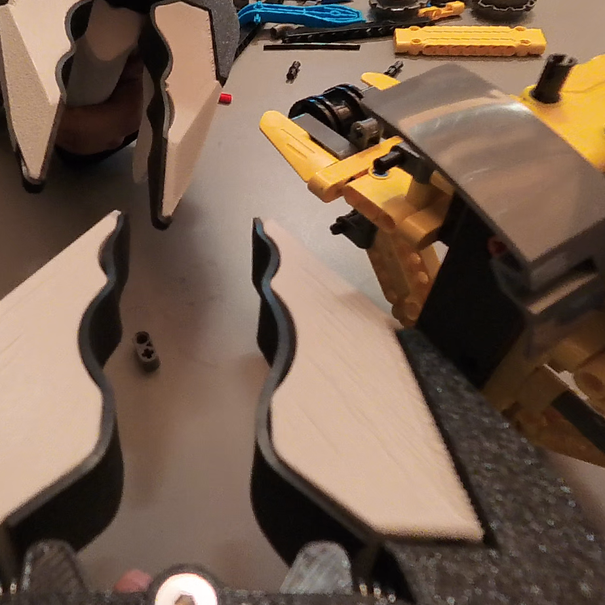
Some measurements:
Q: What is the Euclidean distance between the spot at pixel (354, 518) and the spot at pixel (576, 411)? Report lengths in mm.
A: 110 millimeters.
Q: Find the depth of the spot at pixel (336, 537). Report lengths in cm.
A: 7.2 centimeters.
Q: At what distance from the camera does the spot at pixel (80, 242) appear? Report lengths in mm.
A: 110 millimeters.
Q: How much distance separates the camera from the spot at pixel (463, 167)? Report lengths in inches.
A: 3.7 inches.
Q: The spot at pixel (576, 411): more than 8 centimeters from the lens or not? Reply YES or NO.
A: YES.
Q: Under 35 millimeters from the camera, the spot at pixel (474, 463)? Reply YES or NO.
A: NO.
